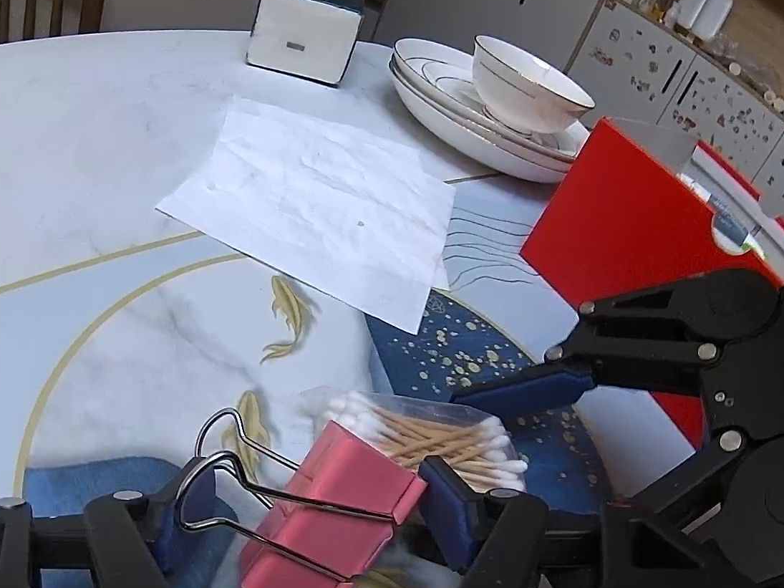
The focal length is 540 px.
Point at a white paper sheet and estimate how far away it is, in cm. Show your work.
Location: (322, 208)
Edges: (214, 145), (442, 257)
Apparent size = √((442 − 214)² + (257 − 145)²) = 254 px
Actual size ≈ 15.0 cm
Depth = focal length × actual size ÷ apparent size = 540 × 15.0 ÷ 254 = 31.9 cm
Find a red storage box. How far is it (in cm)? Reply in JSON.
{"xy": [630, 229], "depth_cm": 26.7}
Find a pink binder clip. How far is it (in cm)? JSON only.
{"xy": [333, 519], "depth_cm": 14.0}
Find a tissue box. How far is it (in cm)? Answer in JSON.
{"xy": [304, 32], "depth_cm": 40.0}
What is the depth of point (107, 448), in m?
0.17
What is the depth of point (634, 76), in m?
1.54
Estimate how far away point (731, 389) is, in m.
0.13
